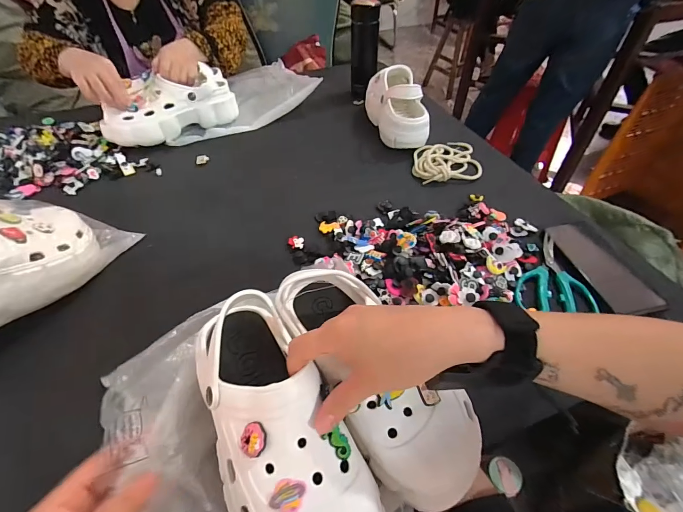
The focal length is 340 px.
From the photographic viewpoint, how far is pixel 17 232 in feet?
1.327

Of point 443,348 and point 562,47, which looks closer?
point 443,348

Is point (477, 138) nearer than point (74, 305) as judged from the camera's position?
No

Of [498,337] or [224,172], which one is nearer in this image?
[498,337]

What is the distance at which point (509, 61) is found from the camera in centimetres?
151.4

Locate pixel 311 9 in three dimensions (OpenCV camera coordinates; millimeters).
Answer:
(-117, -980, 1357)

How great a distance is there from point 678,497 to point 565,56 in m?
1.398

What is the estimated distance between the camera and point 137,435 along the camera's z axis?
283mm

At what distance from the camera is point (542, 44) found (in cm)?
135.2

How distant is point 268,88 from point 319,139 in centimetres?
21.6

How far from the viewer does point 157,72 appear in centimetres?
72.0

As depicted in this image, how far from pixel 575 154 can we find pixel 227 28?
163.3 centimetres

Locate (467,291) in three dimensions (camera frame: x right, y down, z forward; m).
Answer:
(0.157, 0.044, 0.426)

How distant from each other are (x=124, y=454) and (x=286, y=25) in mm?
1510

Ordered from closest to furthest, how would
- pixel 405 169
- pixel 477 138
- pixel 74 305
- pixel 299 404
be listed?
pixel 299 404
pixel 74 305
pixel 405 169
pixel 477 138

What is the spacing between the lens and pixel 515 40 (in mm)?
1442

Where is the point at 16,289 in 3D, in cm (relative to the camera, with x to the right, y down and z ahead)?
(-37.2, 3.9, 39.3)

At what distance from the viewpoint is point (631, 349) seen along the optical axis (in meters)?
0.229

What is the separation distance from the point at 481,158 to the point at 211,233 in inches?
22.42

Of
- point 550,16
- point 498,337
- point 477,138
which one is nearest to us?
point 498,337

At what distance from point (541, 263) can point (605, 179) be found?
1.590 meters

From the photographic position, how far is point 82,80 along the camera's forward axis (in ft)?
2.127

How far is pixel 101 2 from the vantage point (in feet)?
2.871
